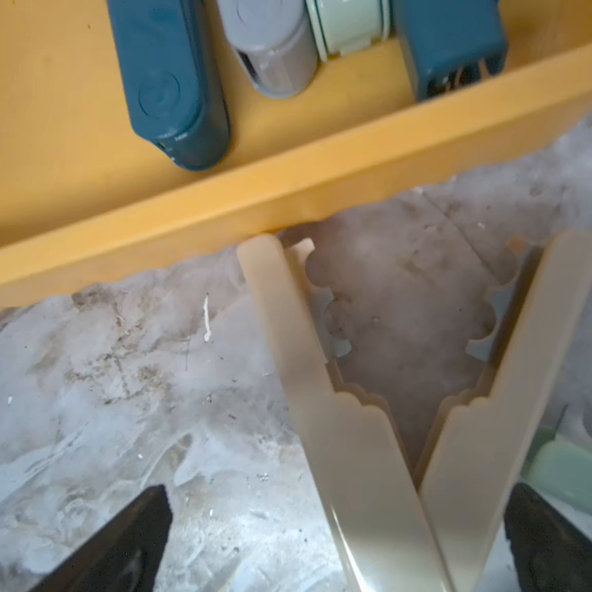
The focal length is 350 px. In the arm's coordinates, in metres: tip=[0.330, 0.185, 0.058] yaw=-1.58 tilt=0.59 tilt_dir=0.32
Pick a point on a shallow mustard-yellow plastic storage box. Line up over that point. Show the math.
Shallow mustard-yellow plastic storage box: at (14, 198)
Spot straight below the gripper: (351, 483)
Offset right in the image ≈ -0.174 m
Offset up in the image ≈ 0.106 m
Image right, in the arm's axes = (cos(yaw), sin(yaw)) = (cos(-1.58), sin(-1.58)) = (-0.009, -1.000)
Image up, in the arm's axes = (-sin(yaw), cos(yaw)) = (1.000, -0.009)
Move = offset right × image right + offset up × image up = -0.174 × (-0.009, -1.000) + 0.106 × (1.000, -0.009) = (0.108, 0.173) m
New position = tip + move = (0.330, 0.185) + (0.108, 0.173) = (0.438, 0.358) m
Distance to move = √(0.108² + 0.173²) = 0.204 m
Already lined up (within 0.02 m)? 0.204 ≥ 0.02, so no
